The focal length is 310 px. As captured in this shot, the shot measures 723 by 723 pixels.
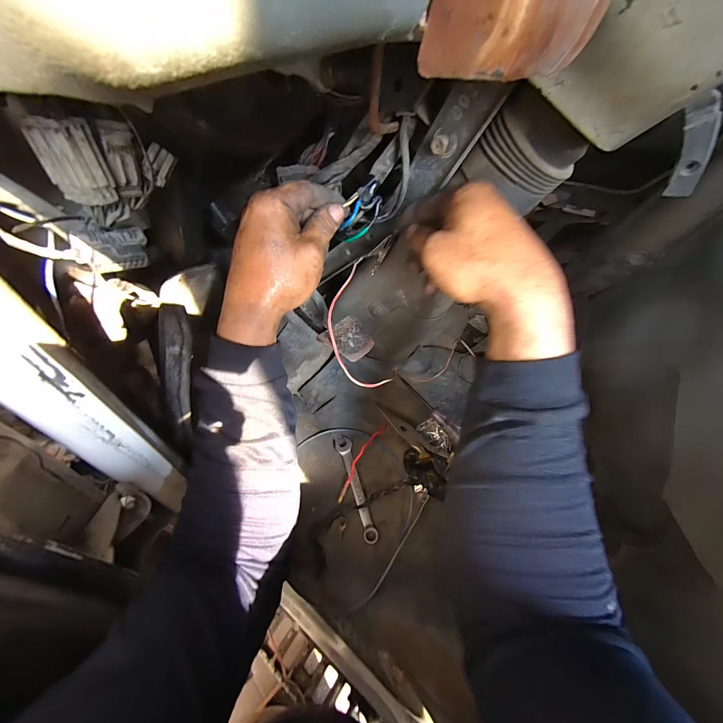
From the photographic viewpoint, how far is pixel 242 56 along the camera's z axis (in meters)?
0.067

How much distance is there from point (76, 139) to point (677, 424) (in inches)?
21.21

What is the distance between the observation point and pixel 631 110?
0.537 ft

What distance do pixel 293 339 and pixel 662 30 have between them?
0.438m

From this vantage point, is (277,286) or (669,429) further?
(669,429)

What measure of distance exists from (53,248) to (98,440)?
14.8cm

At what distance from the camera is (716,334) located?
31.4cm

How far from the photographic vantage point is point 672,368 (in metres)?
0.340

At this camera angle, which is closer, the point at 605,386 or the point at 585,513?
the point at 585,513

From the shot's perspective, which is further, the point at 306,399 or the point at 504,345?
the point at 306,399

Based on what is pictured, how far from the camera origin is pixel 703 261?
0.349 m

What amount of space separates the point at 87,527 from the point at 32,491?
0.260ft

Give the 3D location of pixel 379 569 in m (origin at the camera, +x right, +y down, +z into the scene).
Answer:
(0.019, 0.222, 0.328)

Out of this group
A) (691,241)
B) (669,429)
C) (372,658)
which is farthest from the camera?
(691,241)

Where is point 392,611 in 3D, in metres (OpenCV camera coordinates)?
(0.030, 0.245, 0.300)

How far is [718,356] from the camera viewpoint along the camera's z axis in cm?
30.5

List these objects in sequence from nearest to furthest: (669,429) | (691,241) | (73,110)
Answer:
1. (73,110)
2. (669,429)
3. (691,241)

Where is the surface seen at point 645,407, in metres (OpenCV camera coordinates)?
(0.324, 0.053, 0.350)

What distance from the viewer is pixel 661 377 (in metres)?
0.348

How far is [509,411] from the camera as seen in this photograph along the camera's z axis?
20.6cm

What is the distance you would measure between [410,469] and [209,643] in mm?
240

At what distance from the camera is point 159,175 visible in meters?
0.229

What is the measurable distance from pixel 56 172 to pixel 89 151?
0.031 m
